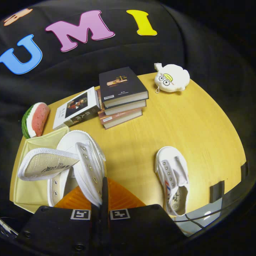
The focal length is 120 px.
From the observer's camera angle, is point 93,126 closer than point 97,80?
Yes

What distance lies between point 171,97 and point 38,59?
83.7cm

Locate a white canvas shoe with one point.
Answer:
(83,162)

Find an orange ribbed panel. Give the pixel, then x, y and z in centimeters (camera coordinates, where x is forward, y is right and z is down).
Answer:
[122, 197], at (8.8, -0.1, 7.1)

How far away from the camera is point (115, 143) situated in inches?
16.30

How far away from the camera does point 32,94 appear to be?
64.3cm

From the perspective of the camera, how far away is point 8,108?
59.6cm

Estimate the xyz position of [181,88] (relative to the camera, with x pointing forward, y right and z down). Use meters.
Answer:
(0.477, 0.262, -0.206)

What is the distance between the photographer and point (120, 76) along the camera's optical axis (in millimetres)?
487

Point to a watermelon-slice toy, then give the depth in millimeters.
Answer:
(35, 120), 495 millimeters

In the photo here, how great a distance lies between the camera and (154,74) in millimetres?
683

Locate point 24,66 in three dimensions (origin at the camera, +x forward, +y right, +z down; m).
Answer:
(0.441, -0.660, -0.512)

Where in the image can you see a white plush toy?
[171,78]

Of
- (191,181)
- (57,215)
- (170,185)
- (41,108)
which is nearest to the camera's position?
(57,215)

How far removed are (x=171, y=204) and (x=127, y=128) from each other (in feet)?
1.098

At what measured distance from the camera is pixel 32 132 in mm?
467

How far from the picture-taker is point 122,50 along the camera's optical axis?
60.9cm

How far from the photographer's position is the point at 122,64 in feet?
2.281

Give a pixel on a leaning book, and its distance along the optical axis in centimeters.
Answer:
(76, 108), 48.0 centimeters

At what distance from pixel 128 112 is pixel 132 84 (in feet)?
0.396

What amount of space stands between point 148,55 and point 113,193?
90.4cm

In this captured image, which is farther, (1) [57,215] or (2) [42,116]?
(2) [42,116]

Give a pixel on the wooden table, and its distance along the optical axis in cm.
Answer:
[190,120], 41.7 cm
